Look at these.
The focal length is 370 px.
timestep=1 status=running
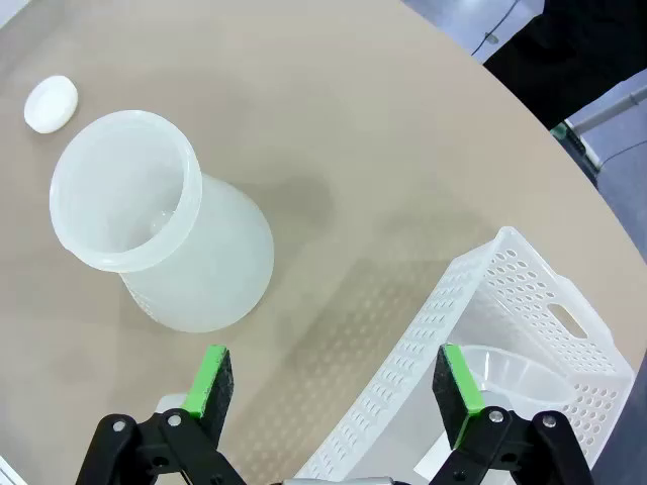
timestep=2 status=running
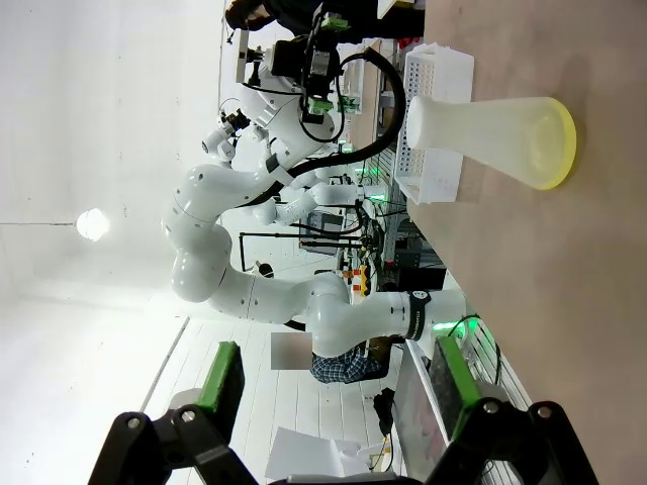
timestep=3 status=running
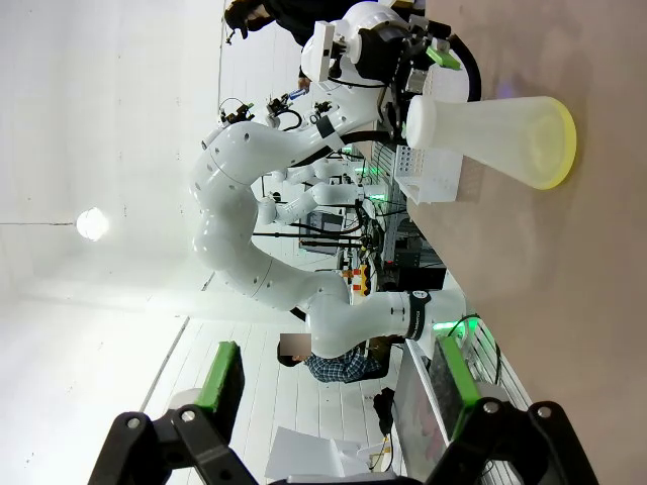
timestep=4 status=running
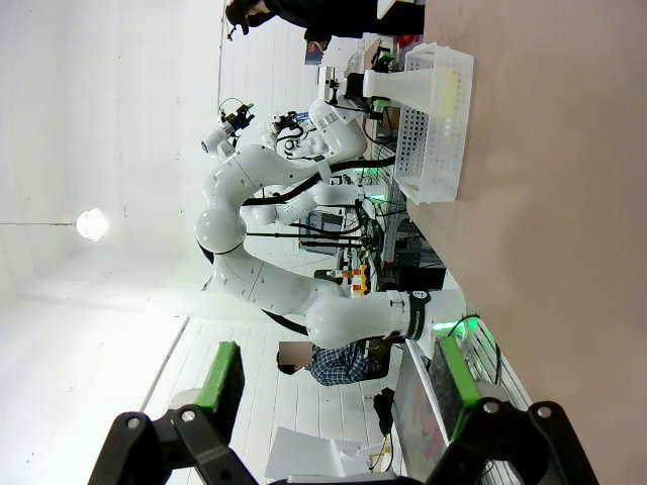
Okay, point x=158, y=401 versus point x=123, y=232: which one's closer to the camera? Point x=158, y=401
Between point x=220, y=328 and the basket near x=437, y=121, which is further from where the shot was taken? Point x=220, y=328
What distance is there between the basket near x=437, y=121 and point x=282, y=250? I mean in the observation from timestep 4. 3847 mm
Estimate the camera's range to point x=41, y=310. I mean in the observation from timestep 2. 3242 mm
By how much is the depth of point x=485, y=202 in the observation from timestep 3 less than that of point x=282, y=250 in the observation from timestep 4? 3830 mm
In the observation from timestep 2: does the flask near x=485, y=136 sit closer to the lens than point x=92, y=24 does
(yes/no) Yes
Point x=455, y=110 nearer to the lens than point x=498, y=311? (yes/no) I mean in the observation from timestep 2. Yes
